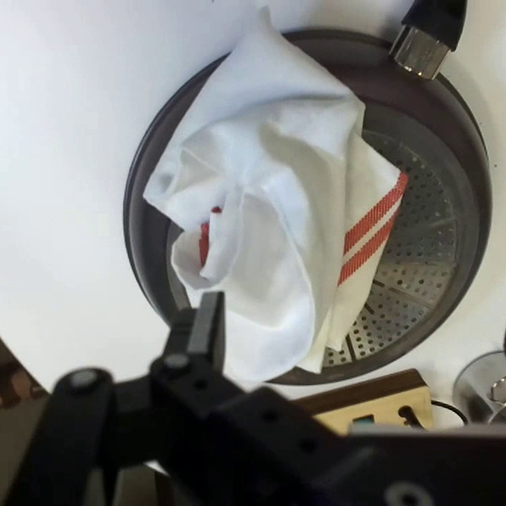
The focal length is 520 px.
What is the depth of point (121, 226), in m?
0.434
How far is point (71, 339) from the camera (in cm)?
47.5
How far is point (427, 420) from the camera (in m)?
0.553
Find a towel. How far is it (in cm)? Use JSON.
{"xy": [266, 140], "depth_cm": 30.0}
